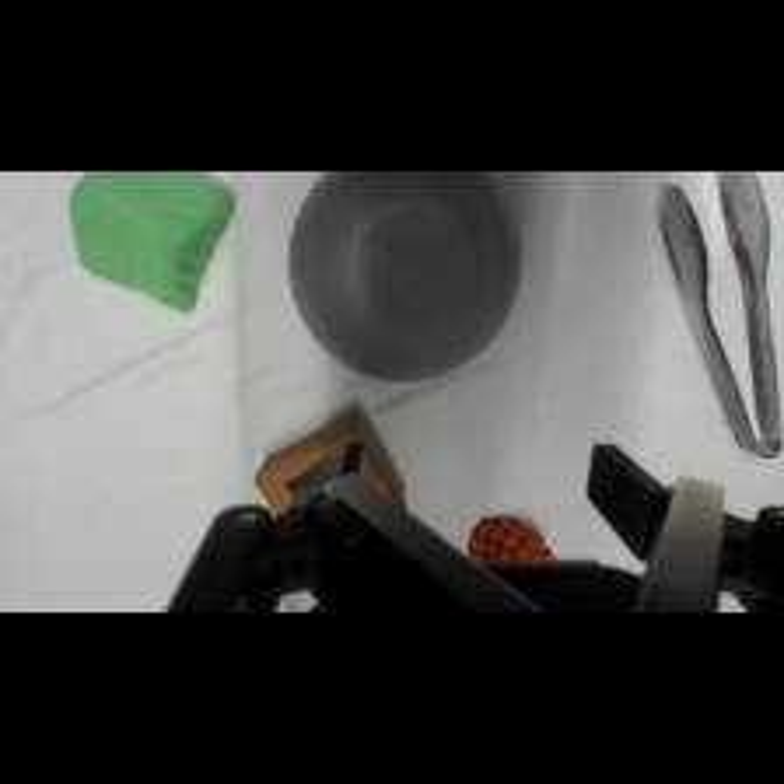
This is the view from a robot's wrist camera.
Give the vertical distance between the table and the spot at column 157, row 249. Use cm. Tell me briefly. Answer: It's 4.4 centimeters up.
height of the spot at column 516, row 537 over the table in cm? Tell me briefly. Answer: It's 2.8 centimeters up.
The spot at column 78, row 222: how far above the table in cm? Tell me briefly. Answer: It's 3.9 centimeters up.
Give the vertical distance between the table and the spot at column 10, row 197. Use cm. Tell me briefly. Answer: Its height is 0.0 centimeters.
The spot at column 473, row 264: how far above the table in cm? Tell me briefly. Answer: It's 6.1 centimeters up.
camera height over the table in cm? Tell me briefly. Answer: It's 34.0 centimeters up.
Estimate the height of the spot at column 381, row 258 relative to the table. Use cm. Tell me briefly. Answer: It's 6.7 centimeters up.
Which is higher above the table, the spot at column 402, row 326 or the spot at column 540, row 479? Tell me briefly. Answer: The spot at column 402, row 326 is higher.
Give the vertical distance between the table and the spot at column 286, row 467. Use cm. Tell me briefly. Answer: It's 3.2 centimeters up.
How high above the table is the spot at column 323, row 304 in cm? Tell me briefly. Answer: Its height is 5.7 centimeters.
